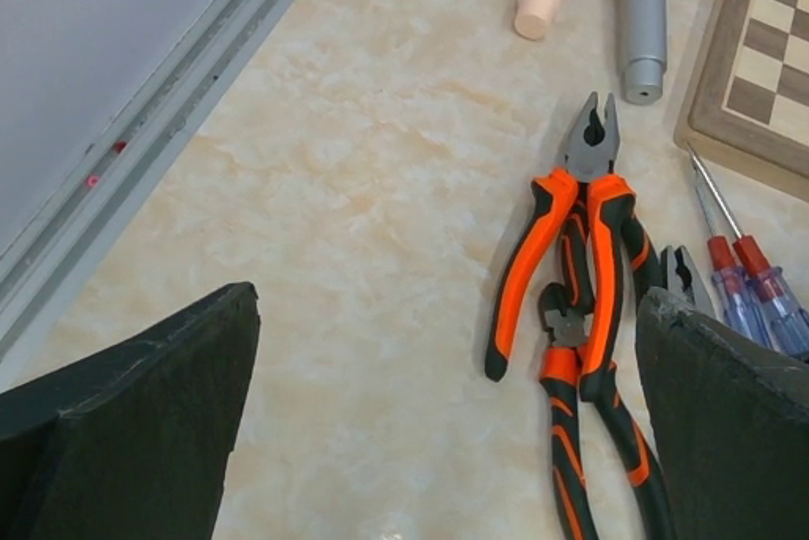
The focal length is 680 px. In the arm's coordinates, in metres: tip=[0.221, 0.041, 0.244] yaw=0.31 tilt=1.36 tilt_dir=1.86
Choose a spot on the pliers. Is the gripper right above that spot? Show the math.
Pliers: pixel (584, 186)
Where the gripper would land: (381, 463)
Error right in the picture ≈ 0.113 m
Error up in the picture ≈ 0.157 m
Picture right, in the arm's axes = (cos(yaw), sin(yaw)) = (cos(0.31), sin(0.31)) = (0.952, 0.305)
Picture up, in the arm's axes = (-sin(yaw), cos(yaw)) = (-0.305, 0.952)
Move = error right * picture right + error up * picture up = 0.113 * (0.952, 0.305) + 0.157 * (-0.305, 0.952) = (0.060, 0.184) m
Target = tip + move = (0.221, 0.041) + (0.060, 0.184) = (0.281, 0.225) m
Length of the move = sqrt(0.060^2 + 0.184^2) = 0.194 m
Lined up (within 0.02 m)? 0.194 >= 0.02, so no
